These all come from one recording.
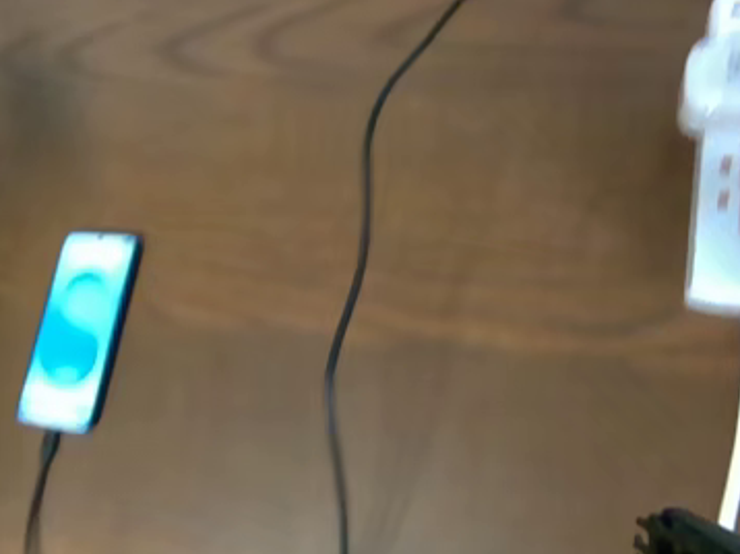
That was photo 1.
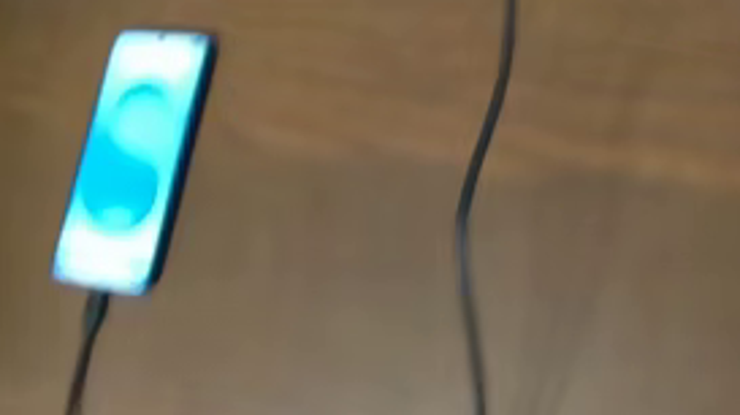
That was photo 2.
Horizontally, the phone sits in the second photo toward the left.
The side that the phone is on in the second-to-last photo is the left.
